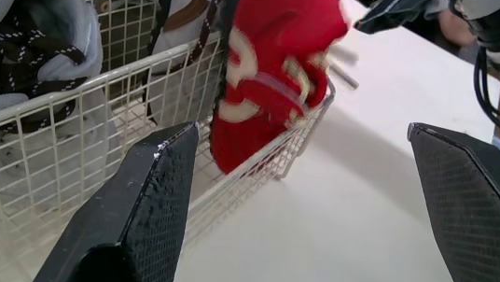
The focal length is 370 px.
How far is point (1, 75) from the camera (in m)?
0.136
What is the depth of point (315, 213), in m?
0.326
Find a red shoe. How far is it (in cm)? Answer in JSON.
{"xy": [289, 21], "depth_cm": 17.9}
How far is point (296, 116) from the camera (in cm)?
20.5
